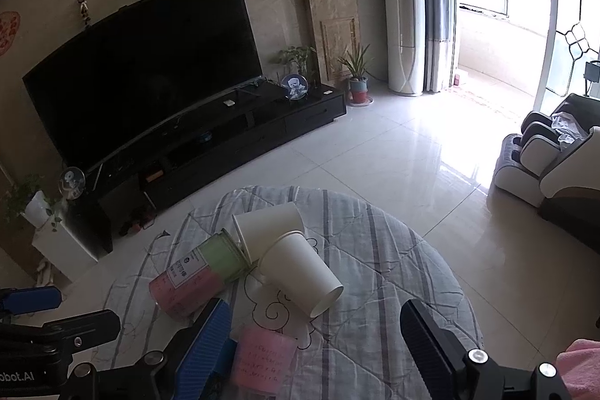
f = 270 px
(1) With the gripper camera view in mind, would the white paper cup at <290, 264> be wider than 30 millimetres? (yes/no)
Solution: Yes.
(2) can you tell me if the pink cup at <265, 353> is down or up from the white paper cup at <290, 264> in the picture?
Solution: Down.
